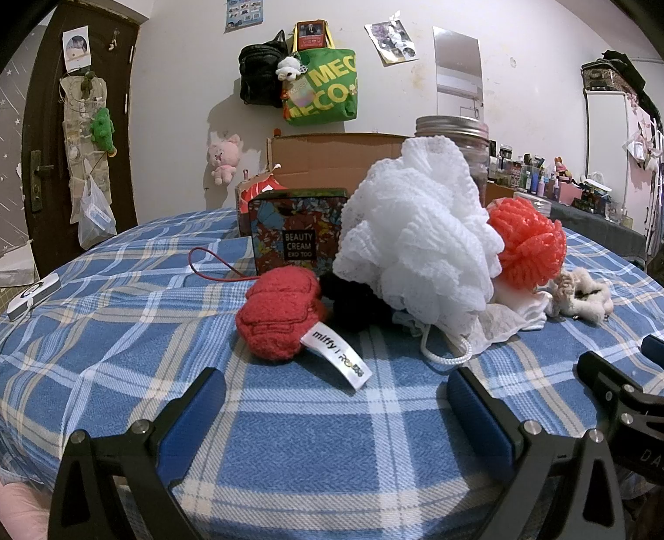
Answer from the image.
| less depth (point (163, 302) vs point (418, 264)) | Point (418, 264) |
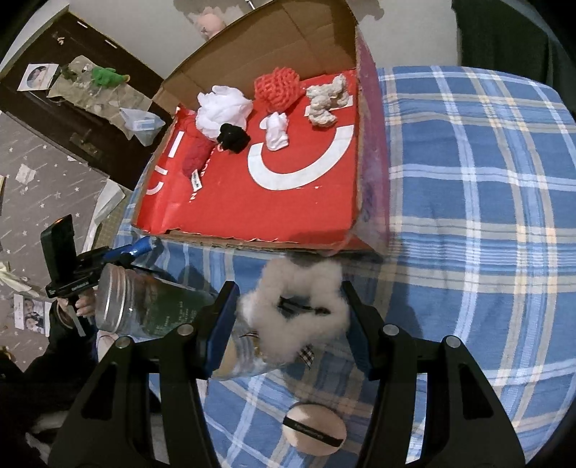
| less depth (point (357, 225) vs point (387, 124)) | Point (357, 225) |
